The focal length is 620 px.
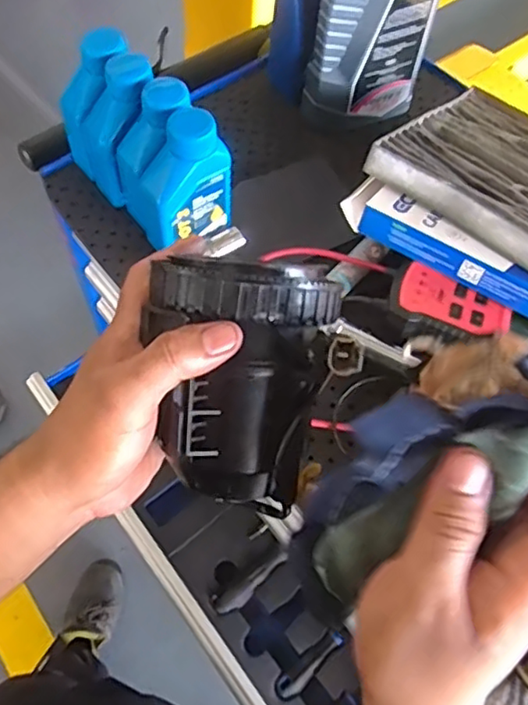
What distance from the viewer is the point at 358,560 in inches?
10.77

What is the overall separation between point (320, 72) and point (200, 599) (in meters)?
0.609

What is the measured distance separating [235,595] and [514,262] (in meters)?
0.492

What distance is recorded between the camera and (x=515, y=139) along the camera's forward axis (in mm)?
605

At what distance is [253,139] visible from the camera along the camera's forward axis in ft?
2.266

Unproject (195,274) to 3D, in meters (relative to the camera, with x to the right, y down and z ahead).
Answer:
(-0.032, -0.036, 0.281)

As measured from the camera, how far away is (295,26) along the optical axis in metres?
0.640

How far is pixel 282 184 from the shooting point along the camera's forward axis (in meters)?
0.651

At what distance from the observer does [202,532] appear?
0.782m

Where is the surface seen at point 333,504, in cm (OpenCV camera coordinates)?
(2.9, 6.4, 27.0)

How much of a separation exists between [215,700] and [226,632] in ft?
2.163

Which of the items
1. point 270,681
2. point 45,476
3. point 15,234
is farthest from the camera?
point 15,234

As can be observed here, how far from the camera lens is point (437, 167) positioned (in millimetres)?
535

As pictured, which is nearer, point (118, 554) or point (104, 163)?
point (104, 163)

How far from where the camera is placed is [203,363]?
271 millimetres

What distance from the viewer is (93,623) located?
4.021ft

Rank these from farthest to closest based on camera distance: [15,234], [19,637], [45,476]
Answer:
[15,234] → [19,637] → [45,476]

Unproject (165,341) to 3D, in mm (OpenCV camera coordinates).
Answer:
(-43, -5, 266)

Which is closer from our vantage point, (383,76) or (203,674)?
(383,76)

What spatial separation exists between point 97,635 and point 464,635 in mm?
1126

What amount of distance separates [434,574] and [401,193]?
0.402m

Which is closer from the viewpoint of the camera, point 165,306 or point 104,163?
point 165,306

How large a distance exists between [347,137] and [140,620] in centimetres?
106.7
